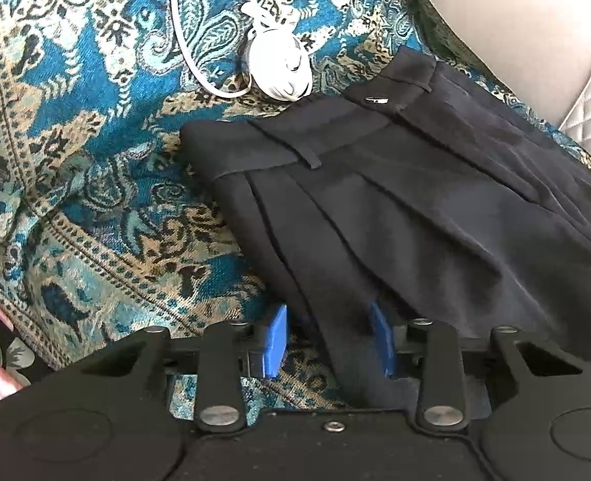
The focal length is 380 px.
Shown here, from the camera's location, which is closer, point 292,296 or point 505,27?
point 292,296

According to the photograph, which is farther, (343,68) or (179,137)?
(343,68)

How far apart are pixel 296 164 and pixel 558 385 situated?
18.0 centimetres

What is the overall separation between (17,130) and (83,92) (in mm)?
46

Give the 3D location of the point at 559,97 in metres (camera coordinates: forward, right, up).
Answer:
(0.406, 0.356, 0.191)

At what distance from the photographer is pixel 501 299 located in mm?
187

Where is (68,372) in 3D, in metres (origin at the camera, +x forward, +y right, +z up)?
(0.070, -0.050, -0.029)

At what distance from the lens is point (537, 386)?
6.1 cm

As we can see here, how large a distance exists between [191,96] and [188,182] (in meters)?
0.09

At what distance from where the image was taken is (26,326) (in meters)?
0.18

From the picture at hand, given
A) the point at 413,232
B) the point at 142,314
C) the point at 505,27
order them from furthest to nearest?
the point at 505,27
the point at 413,232
the point at 142,314

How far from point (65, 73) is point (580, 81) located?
56.7 centimetres

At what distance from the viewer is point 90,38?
0.18m

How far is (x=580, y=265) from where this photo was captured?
0.659 ft

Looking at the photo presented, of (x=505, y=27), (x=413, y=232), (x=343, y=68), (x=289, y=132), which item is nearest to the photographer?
(x=413, y=232)

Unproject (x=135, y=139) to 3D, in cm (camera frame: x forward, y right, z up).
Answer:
(22.2, -10.2, 6.1)

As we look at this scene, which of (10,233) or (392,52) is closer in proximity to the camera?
(10,233)

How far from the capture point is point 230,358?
0.08m

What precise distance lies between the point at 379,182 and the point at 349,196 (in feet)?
0.07

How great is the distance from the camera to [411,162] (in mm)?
235

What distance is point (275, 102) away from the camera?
0.955ft

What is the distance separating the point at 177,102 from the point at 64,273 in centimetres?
14.4

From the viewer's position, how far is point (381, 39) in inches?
16.44
